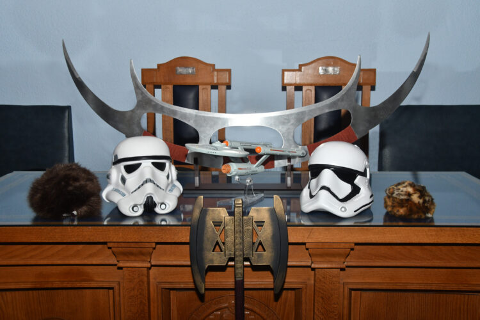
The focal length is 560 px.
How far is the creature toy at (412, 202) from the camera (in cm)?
168.5
